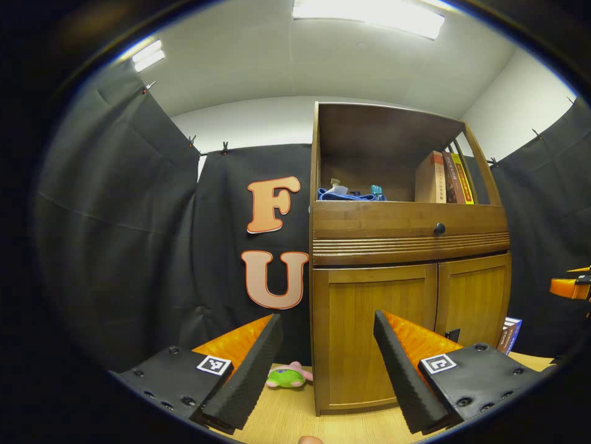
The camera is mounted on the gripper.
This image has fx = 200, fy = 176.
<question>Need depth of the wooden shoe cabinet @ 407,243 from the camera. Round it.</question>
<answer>Close to 14 in.</answer>
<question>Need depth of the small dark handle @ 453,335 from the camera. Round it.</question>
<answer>Close to 10 in.</answer>
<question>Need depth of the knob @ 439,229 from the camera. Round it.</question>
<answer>Close to 13 in.</answer>
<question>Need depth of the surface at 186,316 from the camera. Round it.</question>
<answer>Close to 27 in.</answer>
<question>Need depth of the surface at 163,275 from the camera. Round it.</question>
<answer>Close to 26 in.</answer>
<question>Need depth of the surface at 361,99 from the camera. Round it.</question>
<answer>Close to 71 in.</answer>
